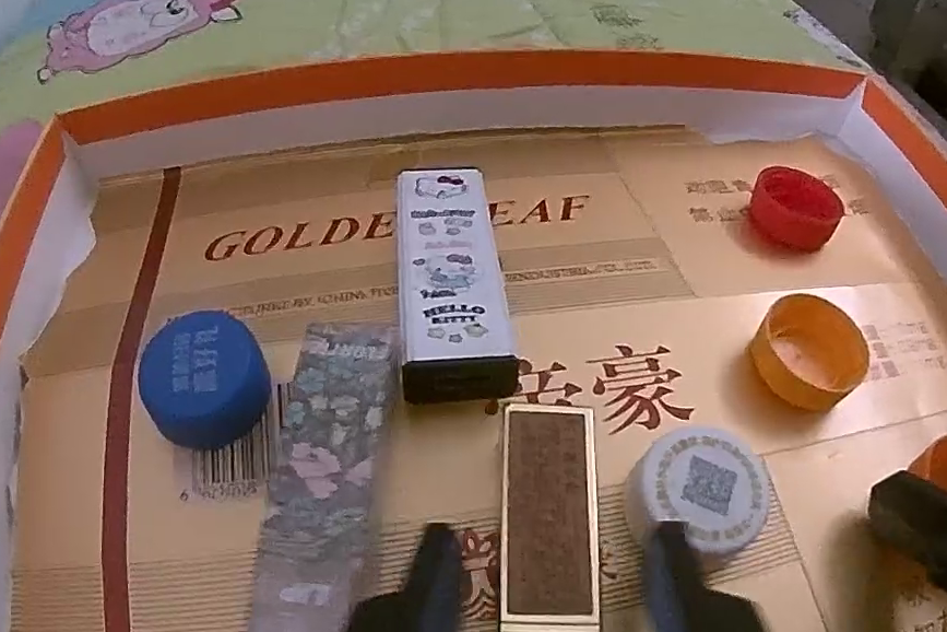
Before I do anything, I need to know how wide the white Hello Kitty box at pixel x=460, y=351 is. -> 0.9 in.
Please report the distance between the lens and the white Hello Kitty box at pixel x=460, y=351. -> 5.4 in.
